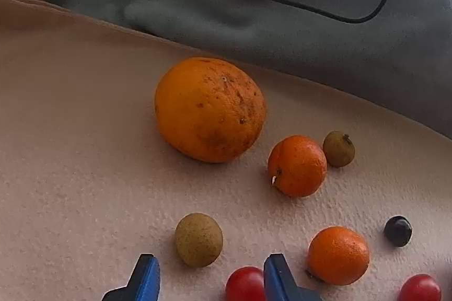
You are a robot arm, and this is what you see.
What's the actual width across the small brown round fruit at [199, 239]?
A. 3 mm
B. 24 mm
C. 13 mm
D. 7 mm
B
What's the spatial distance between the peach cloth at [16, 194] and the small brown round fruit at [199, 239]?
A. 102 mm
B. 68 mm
A
